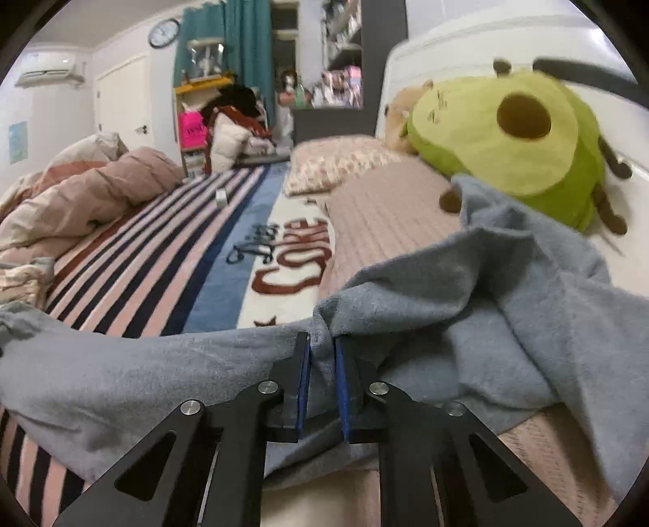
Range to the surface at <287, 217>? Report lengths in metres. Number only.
0.500
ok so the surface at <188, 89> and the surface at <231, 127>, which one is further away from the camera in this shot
surface at <188, 89>
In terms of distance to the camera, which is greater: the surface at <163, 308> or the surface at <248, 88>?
surface at <248, 88>
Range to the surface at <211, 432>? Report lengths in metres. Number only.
0.060
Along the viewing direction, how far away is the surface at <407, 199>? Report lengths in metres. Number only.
0.315
